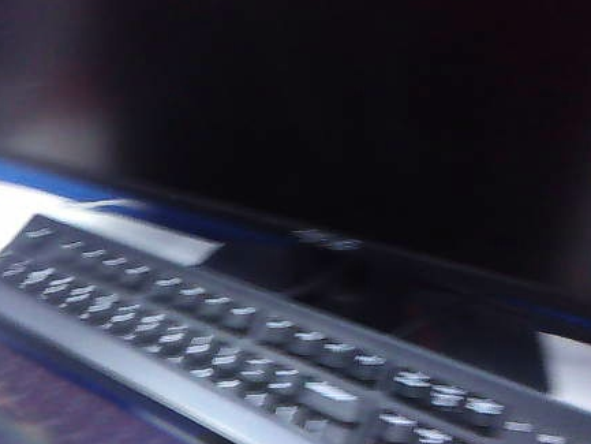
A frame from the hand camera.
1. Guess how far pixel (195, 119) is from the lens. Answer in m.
0.305 metres
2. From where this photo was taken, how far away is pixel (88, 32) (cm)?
29.9 centimetres
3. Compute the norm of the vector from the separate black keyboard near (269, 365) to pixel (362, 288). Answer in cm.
7.4 centimetres
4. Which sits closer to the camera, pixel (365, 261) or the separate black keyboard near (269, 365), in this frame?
Pixel (365, 261)
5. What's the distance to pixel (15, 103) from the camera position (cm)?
35.2 centimetres
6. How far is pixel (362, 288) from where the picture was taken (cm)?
38.8 centimetres
